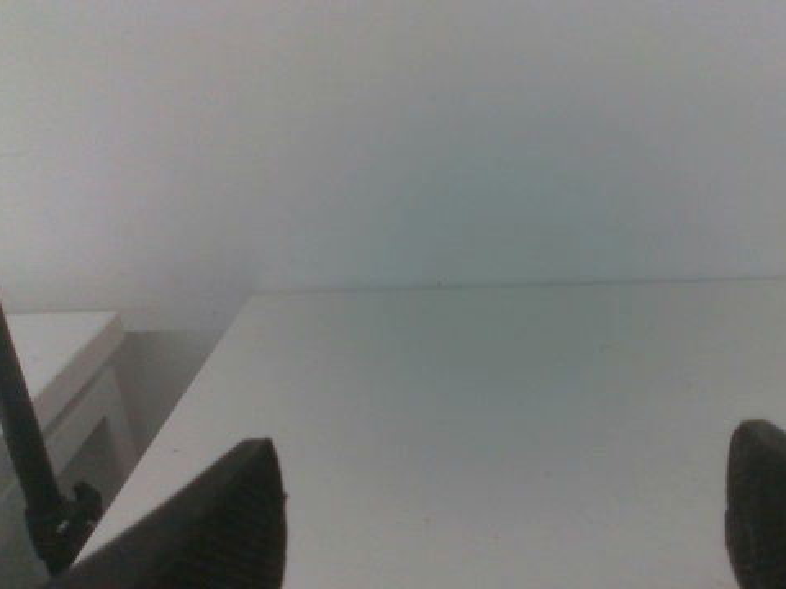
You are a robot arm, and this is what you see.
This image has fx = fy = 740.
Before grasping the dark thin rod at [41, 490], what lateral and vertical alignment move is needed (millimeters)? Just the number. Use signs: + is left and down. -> (278, 205)
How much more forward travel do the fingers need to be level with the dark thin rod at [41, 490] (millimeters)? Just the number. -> 286
